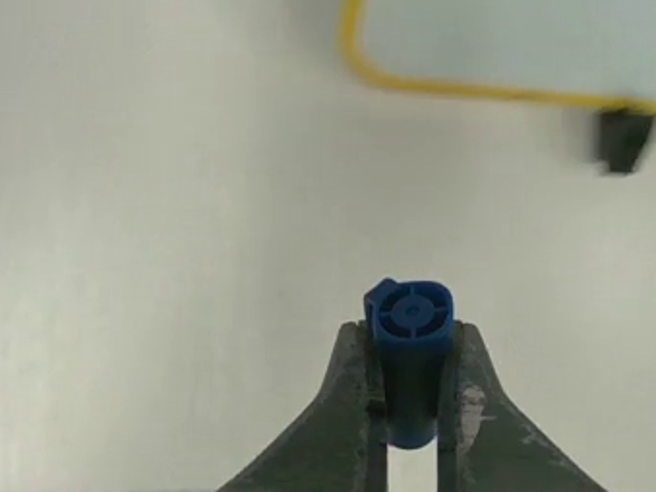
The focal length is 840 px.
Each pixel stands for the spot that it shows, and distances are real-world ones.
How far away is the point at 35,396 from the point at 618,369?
0.223 meters

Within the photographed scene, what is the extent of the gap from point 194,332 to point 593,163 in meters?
0.169

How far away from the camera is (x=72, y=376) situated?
300 mm

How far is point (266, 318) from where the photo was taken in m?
0.311

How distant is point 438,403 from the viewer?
0.103m

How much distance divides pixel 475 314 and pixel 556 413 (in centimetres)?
5.5

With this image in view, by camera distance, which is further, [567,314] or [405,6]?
[567,314]

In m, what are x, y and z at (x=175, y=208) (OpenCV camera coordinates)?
(-0.053, -0.013, 0.303)

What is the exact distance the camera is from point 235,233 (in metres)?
0.307

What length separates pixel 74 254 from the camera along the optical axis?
298 millimetres

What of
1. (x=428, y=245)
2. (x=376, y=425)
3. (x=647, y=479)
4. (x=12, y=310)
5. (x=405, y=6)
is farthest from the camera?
(x=647, y=479)

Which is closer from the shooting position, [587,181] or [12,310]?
[12,310]

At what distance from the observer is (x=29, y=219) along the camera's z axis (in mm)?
295

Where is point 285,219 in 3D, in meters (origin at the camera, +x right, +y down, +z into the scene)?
(-0.015, -0.010, 0.310)

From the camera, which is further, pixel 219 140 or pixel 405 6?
pixel 219 140

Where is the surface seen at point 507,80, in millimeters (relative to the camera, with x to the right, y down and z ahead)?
(65, -59, 293)

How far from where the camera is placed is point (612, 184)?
33.2 cm

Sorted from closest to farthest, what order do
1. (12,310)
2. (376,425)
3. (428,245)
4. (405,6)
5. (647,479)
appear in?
(376,425)
(405,6)
(12,310)
(428,245)
(647,479)

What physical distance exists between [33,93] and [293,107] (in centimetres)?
8.7

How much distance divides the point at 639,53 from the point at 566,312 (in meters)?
0.108

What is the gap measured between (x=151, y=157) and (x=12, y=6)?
0.066m

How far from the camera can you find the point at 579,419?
33.6cm

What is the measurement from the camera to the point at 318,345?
31.4 centimetres
